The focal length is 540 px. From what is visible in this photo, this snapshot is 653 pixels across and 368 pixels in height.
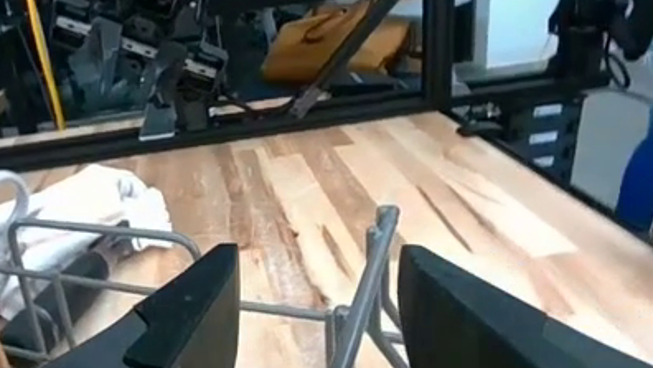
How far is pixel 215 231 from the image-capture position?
21.05 inches

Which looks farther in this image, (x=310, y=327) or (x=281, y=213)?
(x=281, y=213)

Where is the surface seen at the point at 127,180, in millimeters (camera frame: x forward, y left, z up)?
(561, 218, 4)

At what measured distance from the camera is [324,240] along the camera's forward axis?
511 mm

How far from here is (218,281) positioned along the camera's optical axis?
84 millimetres

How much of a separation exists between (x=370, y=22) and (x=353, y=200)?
30.1 centimetres

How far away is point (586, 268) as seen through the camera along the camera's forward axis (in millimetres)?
457

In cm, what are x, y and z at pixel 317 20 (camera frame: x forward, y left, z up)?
(166.3, 3.3, 50.7)

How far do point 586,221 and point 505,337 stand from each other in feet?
1.650

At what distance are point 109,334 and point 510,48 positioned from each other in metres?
3.727

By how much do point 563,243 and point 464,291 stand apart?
0.447 metres

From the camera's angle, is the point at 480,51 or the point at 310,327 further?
the point at 480,51

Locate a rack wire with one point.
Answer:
[358,314]

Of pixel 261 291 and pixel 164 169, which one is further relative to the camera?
pixel 164 169

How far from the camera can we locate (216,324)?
0.079m

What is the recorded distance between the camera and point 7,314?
0.401m

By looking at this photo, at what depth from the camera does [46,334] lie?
37.3 cm

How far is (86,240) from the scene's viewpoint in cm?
44.2
